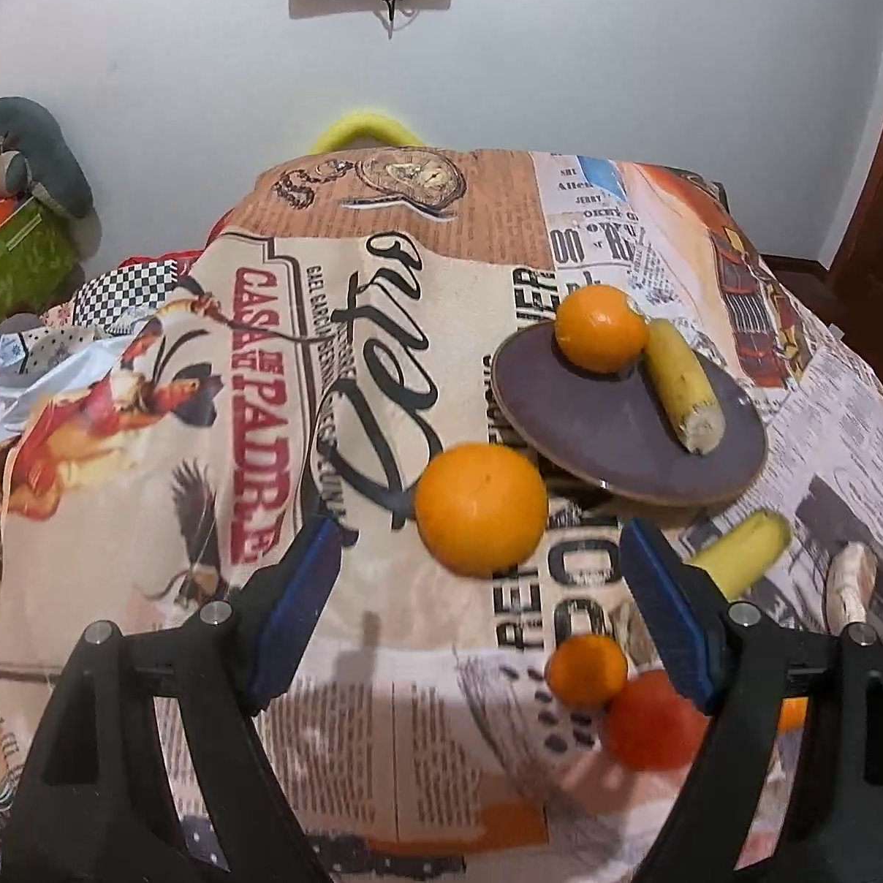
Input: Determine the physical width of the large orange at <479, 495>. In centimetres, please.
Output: Approximately 6.1 cm.
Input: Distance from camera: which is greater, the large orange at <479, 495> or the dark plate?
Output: It would be the dark plate.
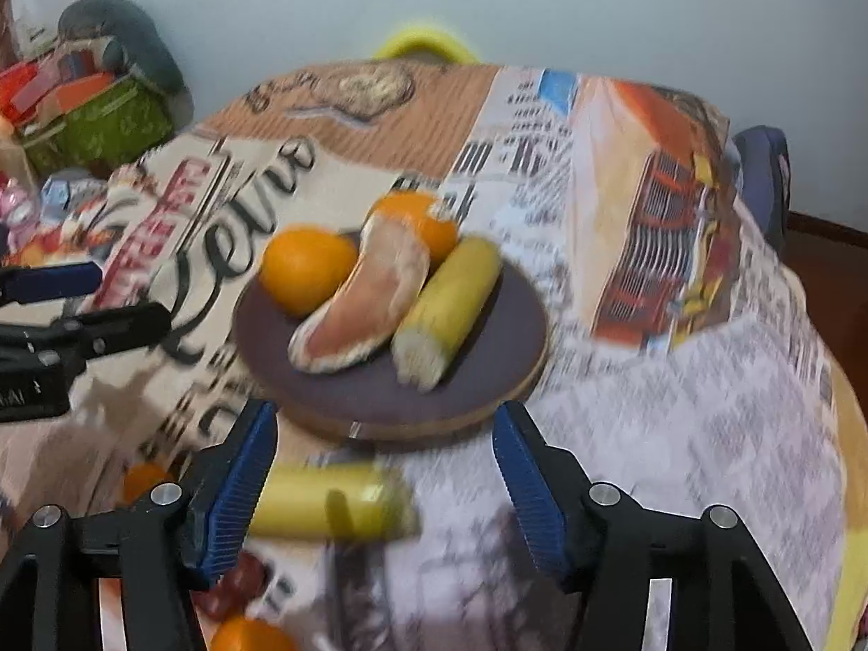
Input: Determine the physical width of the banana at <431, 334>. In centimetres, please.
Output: Approximately 3.4 cm.
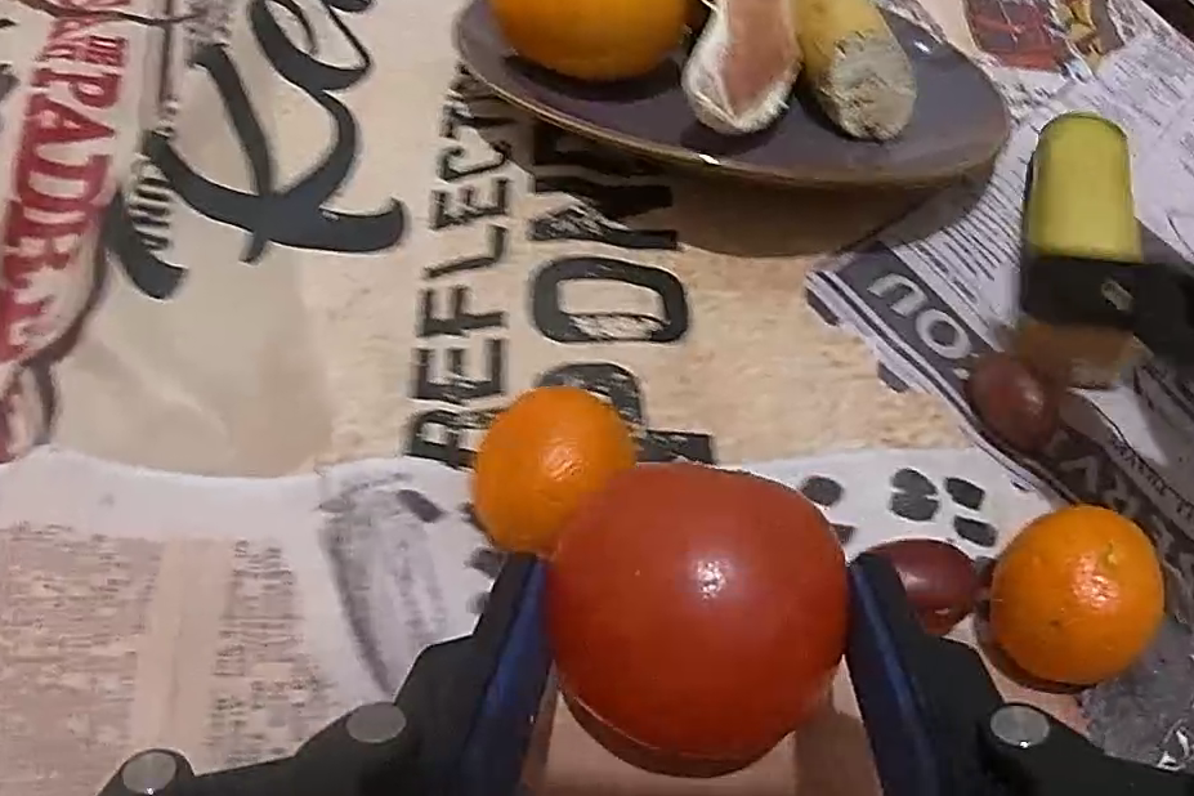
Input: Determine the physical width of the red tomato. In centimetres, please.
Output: Approximately 4.5 cm.
